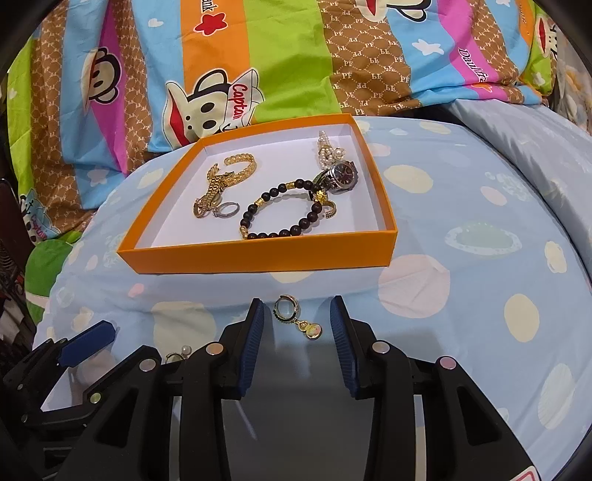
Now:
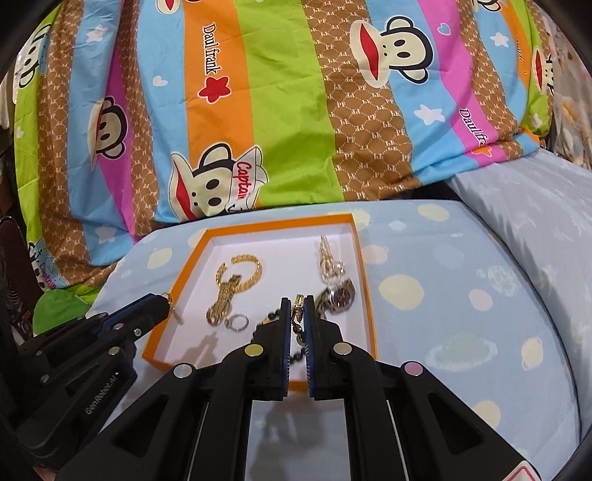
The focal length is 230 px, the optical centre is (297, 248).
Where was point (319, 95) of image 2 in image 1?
[316, 25]
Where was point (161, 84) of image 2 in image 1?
[156, 25]
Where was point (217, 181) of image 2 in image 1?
[211, 105]
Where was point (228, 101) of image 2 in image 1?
[225, 33]
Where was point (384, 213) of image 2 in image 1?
[385, 124]
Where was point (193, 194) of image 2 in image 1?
[187, 118]
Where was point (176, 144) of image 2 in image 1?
[171, 75]
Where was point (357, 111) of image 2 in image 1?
[355, 39]
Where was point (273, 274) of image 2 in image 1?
[268, 167]
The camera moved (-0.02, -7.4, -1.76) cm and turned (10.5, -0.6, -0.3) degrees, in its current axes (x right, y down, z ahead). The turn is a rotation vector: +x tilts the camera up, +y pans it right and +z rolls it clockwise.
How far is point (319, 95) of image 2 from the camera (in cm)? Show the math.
Match in image 1: (316, 25)
Lens distortion: too large to triangulate
Estimated depth ≈ 35.5 cm
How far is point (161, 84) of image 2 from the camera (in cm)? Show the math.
Match in image 1: (156, 25)
Lens distortion: too large to triangulate
Estimated depth ≈ 33.1 cm
